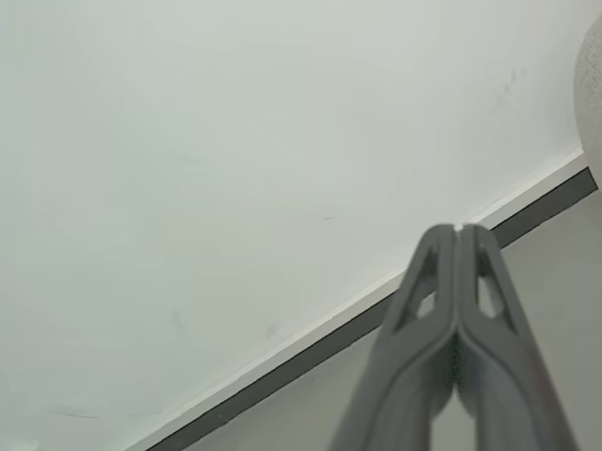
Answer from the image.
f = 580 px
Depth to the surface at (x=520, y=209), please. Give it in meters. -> About 0.751 m.
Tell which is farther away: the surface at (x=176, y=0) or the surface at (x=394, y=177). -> The surface at (x=394, y=177).
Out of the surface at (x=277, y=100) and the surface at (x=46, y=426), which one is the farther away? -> The surface at (x=46, y=426).
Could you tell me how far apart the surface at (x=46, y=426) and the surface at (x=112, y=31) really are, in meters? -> About 0.685 m.
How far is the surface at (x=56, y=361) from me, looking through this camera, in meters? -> About 0.975 m.
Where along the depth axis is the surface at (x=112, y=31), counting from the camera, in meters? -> About 0.679 m.
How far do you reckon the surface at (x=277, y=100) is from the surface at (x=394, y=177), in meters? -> About 0.173 m.
